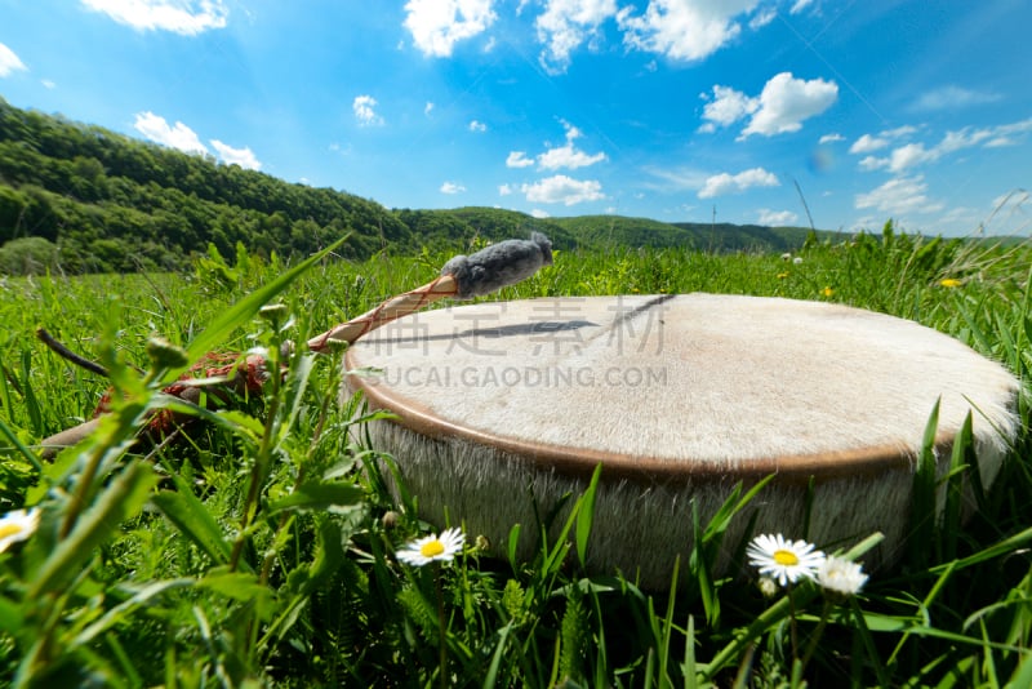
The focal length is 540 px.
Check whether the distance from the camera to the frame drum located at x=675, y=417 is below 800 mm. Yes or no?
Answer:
yes
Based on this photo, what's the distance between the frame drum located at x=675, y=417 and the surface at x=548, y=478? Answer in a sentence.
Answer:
The surface at x=548, y=478 lies at a distance from the frame drum located at x=675, y=417 of about 79 mm.
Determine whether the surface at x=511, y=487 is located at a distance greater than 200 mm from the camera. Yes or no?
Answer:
yes
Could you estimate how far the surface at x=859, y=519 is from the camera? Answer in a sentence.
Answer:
The z-distance from the camera to the surface at x=859, y=519 is 286 mm.
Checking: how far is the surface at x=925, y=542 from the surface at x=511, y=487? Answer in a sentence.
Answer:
The estimated distance from the surface at x=511, y=487 to the surface at x=925, y=542 is 242 mm.
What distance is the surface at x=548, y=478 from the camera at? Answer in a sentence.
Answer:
The range from the camera to the surface at x=548, y=478 is 284 mm.
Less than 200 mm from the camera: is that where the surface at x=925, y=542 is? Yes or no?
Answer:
no
